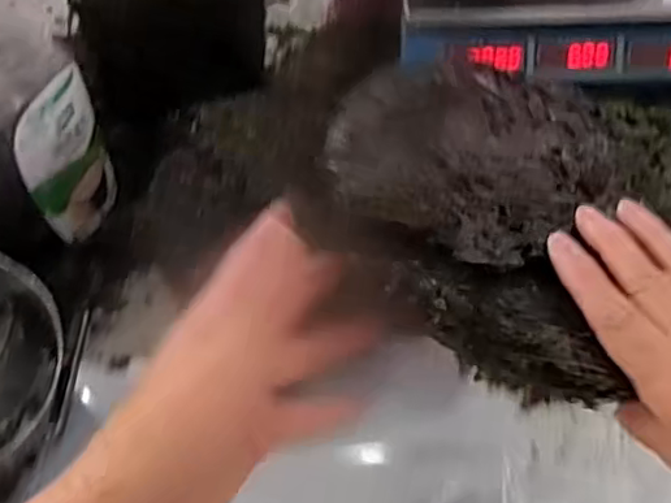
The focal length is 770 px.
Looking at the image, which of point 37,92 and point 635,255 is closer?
point 635,255

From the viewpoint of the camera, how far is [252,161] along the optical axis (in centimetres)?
65.6

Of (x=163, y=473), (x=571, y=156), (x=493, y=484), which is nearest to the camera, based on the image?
(x=163, y=473)

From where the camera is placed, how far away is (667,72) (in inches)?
28.45

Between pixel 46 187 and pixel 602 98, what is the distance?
57.5cm

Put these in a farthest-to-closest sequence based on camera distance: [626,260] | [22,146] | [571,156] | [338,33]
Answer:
1. [338,33]
2. [22,146]
3. [571,156]
4. [626,260]

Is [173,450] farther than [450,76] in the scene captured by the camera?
No

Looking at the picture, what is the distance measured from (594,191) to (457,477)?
1.069 feet

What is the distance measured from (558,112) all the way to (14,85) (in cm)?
50.9

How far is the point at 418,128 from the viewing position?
360mm

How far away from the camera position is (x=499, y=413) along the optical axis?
1.999 ft

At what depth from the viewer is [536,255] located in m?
0.312

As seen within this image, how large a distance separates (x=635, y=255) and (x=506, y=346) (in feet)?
0.234

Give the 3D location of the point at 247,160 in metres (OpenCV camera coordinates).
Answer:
(-0.073, -0.077, 0.654)

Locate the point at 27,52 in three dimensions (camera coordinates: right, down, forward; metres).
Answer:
(-0.271, -0.177, 0.699)

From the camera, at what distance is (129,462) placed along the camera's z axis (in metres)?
0.269

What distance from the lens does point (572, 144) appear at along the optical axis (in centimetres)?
38.7

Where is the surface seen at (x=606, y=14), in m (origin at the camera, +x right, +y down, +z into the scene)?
(0.261, -0.227, 0.712)

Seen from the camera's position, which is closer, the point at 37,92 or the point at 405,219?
the point at 405,219

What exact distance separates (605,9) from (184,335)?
1.920ft

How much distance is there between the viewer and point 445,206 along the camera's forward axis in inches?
12.56

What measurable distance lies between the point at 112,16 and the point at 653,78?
22.50 inches

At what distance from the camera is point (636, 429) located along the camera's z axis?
30.5 cm
